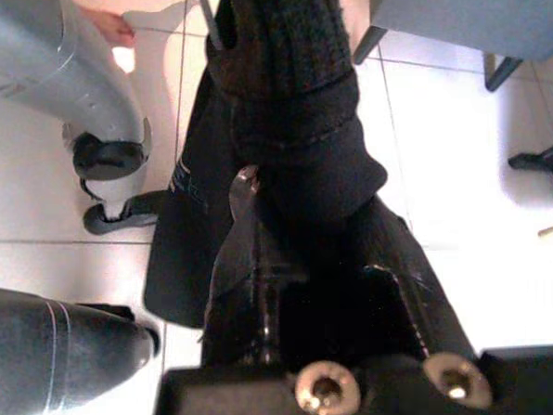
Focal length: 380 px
Which is closer to the camera if you compare the spot at pixel <109, 247> and the spot at pixel <80, 161>? Answer: The spot at pixel <80, 161>.
Which is nearer in depth, the spot at pixel <381, 266> or the spot at pixel <102, 123>? Answer: The spot at pixel <381, 266>.
Give an estimate of the distance between the spot at pixel <372, 191> and the spot at pixel <285, 237>. (Unit: centimeters) Round it. Answer: Roughly 2 centimeters.
Checking: how far is the spot at pixel <285, 237> from my camera right now, in centimeters? Round it. Answer: Roughly 6 centimeters.
Does the spot at pixel <90, 240> appear closer to the camera than the spot at pixel <372, 191> in this picture? Answer: Nope.
